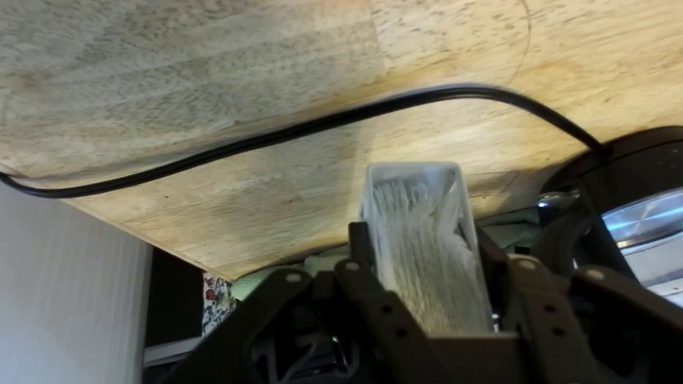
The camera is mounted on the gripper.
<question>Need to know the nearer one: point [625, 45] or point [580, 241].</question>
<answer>point [625, 45]</answer>
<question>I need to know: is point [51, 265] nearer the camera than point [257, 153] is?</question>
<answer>no</answer>
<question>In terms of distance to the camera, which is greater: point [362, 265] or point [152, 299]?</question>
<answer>point [152, 299]</answer>
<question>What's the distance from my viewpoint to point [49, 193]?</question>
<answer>9.9 inches</answer>
